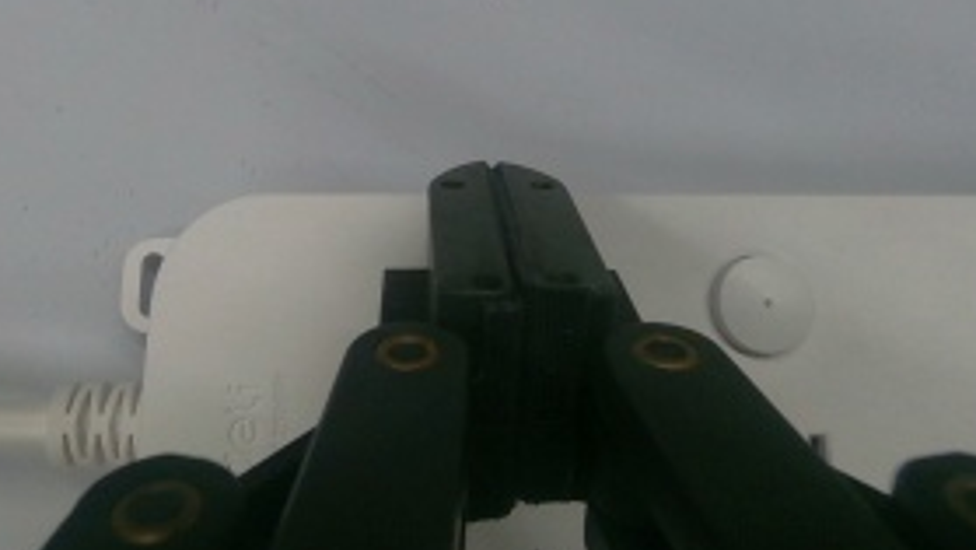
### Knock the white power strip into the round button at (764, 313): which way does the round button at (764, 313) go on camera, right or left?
left

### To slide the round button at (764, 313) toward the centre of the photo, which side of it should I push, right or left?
right

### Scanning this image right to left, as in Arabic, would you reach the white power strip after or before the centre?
before

